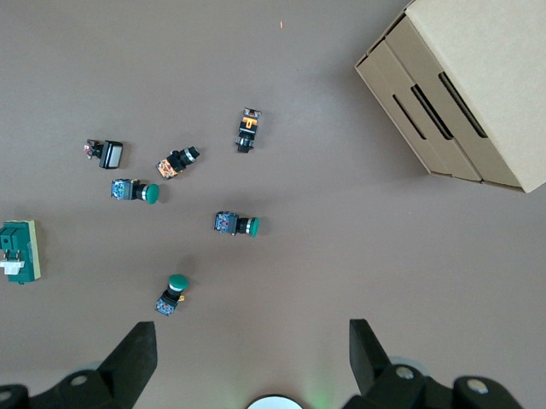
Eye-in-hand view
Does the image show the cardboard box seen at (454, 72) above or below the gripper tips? above
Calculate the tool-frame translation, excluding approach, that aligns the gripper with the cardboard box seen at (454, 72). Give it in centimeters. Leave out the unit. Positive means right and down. [+20.1, -17.8]
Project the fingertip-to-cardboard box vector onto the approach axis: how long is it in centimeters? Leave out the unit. 19.9
